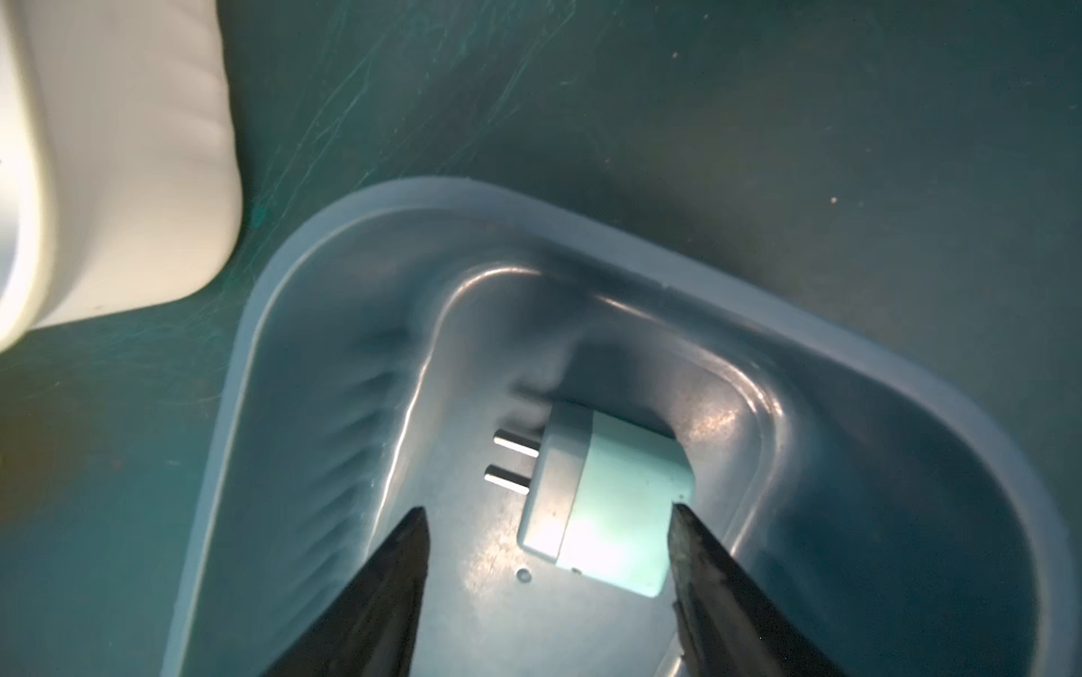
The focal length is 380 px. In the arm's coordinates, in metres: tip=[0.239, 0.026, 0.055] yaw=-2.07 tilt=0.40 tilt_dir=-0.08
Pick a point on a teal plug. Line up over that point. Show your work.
Teal plug: at (610, 480)
Spot straight below the gripper: (569, 493)
Gap right in the image ~ 0.012 m
Gap up in the image ~ 0.004 m
Image right, in the arm's axes = (cos(yaw), sin(yaw)) = (cos(-2.07), sin(-2.07)) = (-0.479, -0.878)
Image up, in the arm's axes = (-sin(yaw), cos(yaw)) = (0.878, -0.479)
Move = gap right * image right + gap up * image up = 0.012 * (-0.479, -0.878) + 0.004 * (0.878, -0.479) = (-0.002, -0.012) m
New position = tip + move = (0.239, 0.026) + (-0.002, -0.012) = (0.237, 0.014) m
Length of the move = sqrt((-0.002)**2 + (-0.012)**2) = 0.012 m
Lined up before moving (within 0.02 m)? 0.012 < 0.02, so yes
